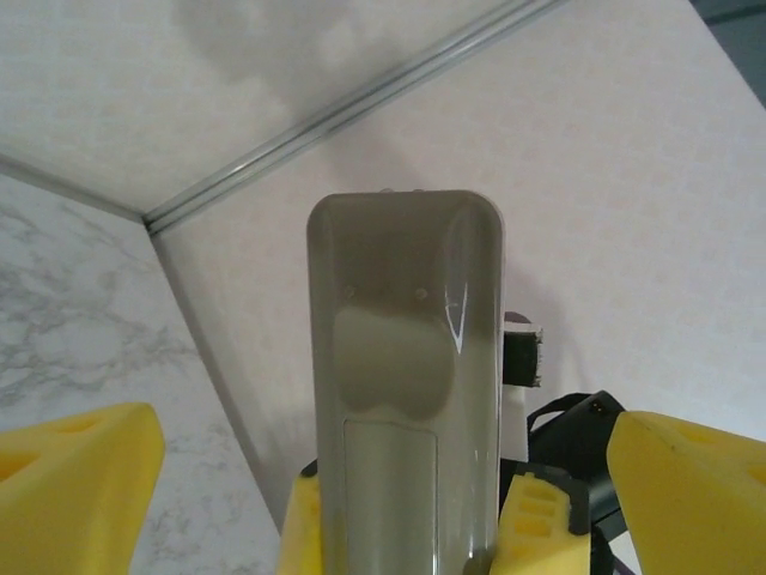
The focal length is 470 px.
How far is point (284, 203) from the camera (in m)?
0.796
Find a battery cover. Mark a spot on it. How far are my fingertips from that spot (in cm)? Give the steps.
Where the fingertips would meet: pixel (386, 431), depth ≈ 9.5 cm
Battery cover: pixel (406, 479), depth ≈ 11.2 cm
Ahead = object depth - fingertip depth = 11.2 - 9.5 = 1.7 cm
Right of the fingertips ≈ 0.5 cm
Down from the fingertips ≈ 1.7 cm
Straight-line distance = sqrt(ahead^2 + right^2 + down^2) = sqrt(1.7^2 + 0.5^2 + 1.7^2) = 2.5 cm
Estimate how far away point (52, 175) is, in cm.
58.9
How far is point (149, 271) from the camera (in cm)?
69.9
